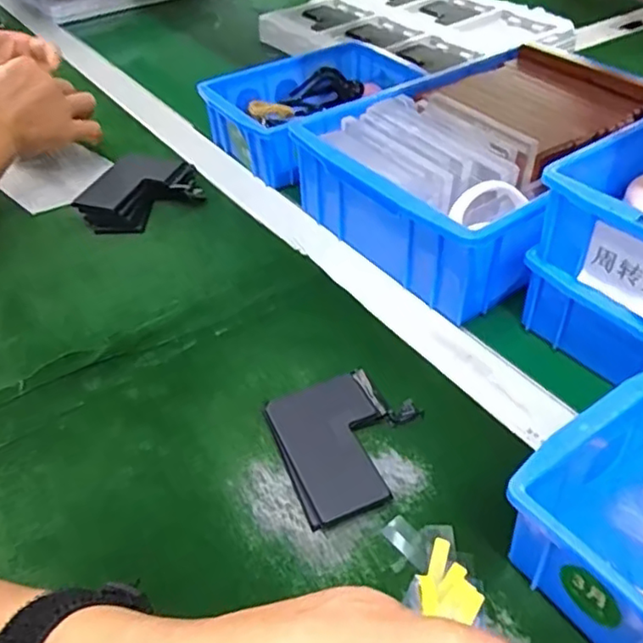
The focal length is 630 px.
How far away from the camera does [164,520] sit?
337 millimetres

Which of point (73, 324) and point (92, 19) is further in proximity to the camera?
point (92, 19)

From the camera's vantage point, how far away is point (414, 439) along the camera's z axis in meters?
0.37

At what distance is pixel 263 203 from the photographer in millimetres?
583

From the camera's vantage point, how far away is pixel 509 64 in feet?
1.98

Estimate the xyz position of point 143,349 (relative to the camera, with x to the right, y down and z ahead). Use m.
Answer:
(-0.121, 0.019, 0.428)

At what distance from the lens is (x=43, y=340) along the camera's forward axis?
0.44 metres

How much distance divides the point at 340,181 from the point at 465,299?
130 millimetres

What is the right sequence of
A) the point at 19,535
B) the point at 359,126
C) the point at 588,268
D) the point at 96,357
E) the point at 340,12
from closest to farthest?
the point at 19,535, the point at 588,268, the point at 96,357, the point at 359,126, the point at 340,12

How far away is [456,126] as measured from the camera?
49.6 centimetres

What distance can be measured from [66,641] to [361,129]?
16.39 inches

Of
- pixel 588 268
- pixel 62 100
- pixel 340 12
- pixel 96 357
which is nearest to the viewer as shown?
pixel 588 268

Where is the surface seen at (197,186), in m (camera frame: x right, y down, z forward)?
(-0.111, -0.121, 0.561)

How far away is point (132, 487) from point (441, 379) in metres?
0.20

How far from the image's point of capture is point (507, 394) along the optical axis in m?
0.40

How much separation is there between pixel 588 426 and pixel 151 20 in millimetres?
1032

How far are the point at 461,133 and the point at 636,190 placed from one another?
0.14 metres

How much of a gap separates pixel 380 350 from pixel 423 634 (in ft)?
0.81

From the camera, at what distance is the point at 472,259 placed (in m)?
0.40

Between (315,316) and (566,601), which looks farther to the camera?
(315,316)

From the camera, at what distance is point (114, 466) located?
364 mm

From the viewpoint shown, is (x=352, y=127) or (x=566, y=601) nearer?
(x=566, y=601)

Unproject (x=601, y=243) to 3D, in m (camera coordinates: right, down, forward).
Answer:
(0.158, -0.044, 0.355)
